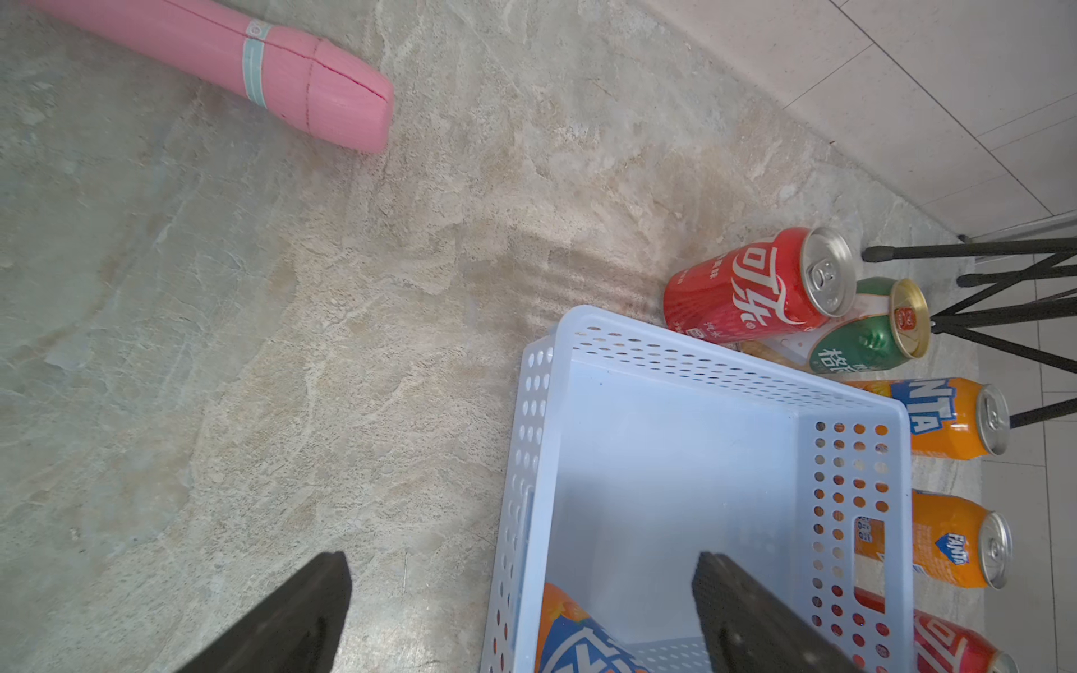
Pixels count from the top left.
**Question:** Tell me if the red can located at (779, 286) would slide into a 40 millimetres opening without touching the sides. (Y/N)
**Answer:** N

**Question:** which is deeper the basket located at (682, 450) or the pink roll located at (271, 64)
**Answer:** The basket

**Question:** How far apart, point to point, are the basket located at (682, 450) and the bright green can located at (880, 335)? A rough figure will do.
**Answer:** 152 millimetres

